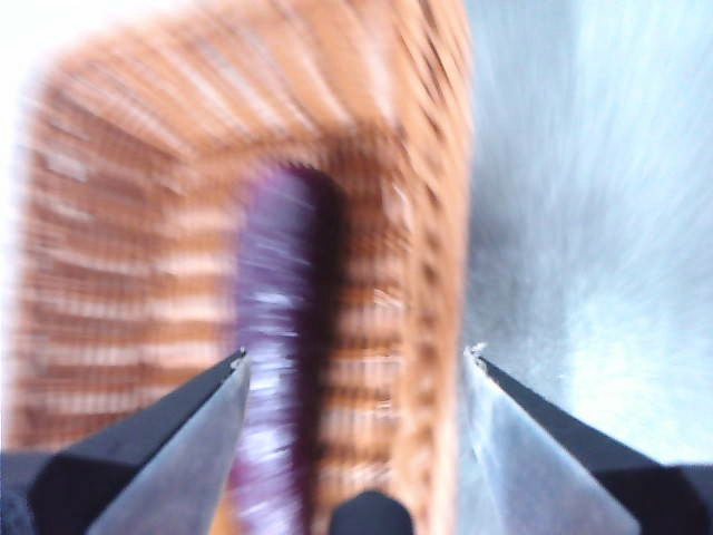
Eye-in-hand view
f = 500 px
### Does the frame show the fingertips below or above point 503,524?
In the frame, the fingertips are above point 503,524.

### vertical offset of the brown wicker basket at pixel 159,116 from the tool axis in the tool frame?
Go 5.3 cm up.

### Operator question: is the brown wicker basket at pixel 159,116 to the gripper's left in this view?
Yes.

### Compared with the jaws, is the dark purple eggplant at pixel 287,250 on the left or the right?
I'm going with left.

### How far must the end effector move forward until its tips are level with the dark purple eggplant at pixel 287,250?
Roughly 5.0 cm ahead of the tips.

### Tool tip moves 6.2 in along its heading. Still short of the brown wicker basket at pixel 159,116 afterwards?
No.

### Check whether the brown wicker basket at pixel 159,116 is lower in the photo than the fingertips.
No.

